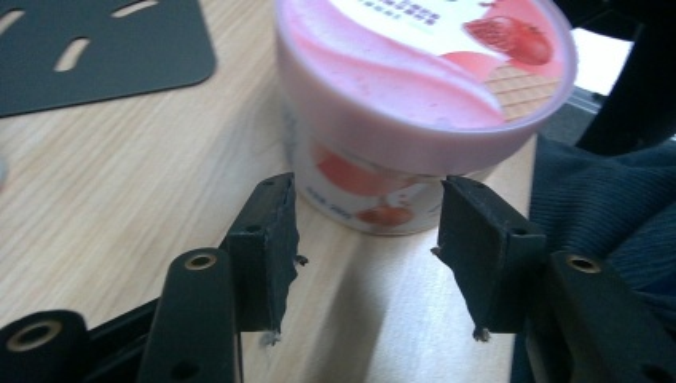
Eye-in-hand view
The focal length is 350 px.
What depth does the camera see the spot at pixel (220,161) at?
Answer: That's 15.4 cm.
How far off is the spot at pixel (611,273) from whoever took this picture?
Answer: 6.4 cm, roughly.
How far apart, point to point, are the spot at pixel (332,367) and the spot at pixel (137,71)?
Answer: About 16.5 cm apart.
Okay, the spot at pixel (137,71) versus the spot at pixel (488,45): which one's closer to the camera?
Answer: That would be the spot at pixel (488,45).
Which is closest to the camera between the spot at pixel (158,43) and the spot at pixel (332,367)?
Answer: The spot at pixel (332,367) is closer to the camera.
